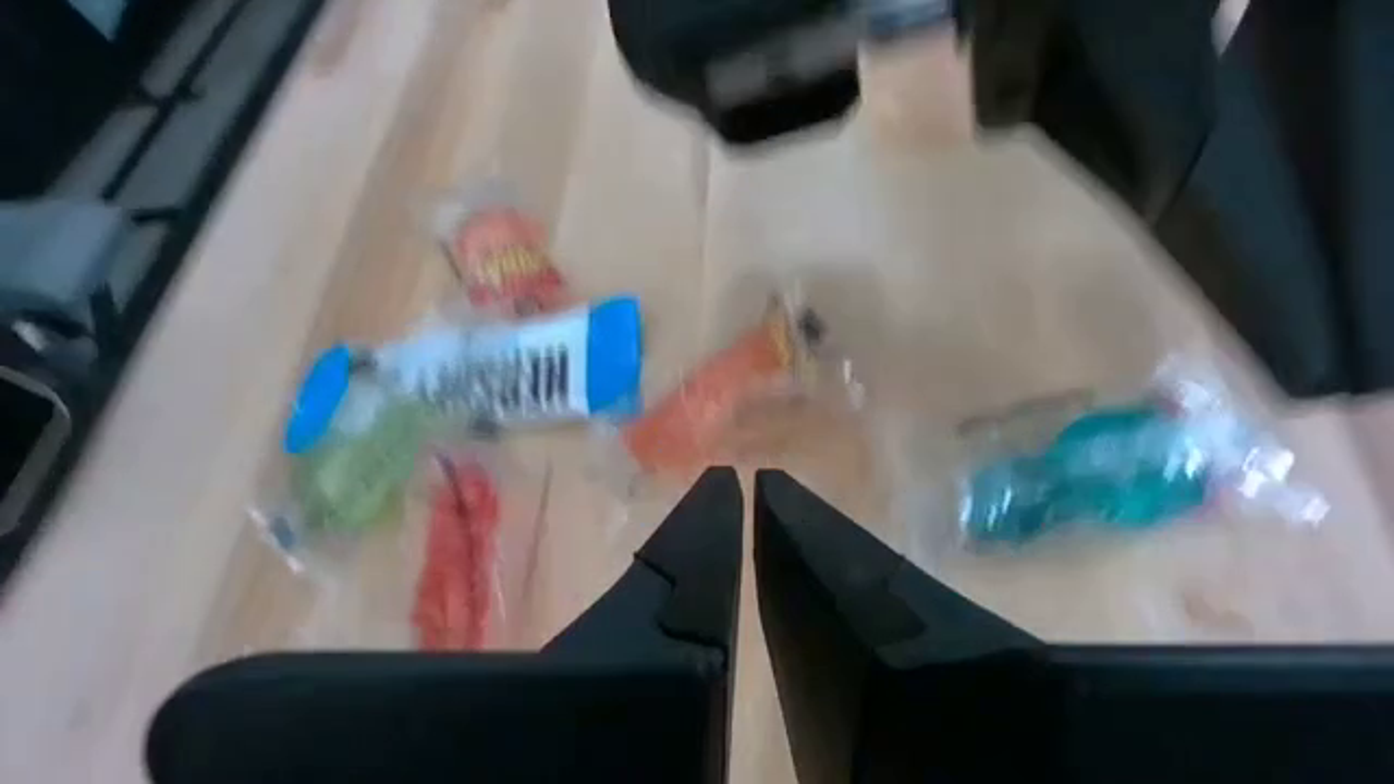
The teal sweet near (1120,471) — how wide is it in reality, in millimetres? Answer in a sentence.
The width of the teal sweet near (1120,471) is 21 millimetres.
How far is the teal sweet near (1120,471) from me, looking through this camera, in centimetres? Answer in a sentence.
From where the picture was taken, the teal sweet near (1120,471) is about 13.7 centimetres away.
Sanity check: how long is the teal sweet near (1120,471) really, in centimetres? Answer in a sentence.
At full length, the teal sweet near (1120,471) measures close to 4.5 centimetres.
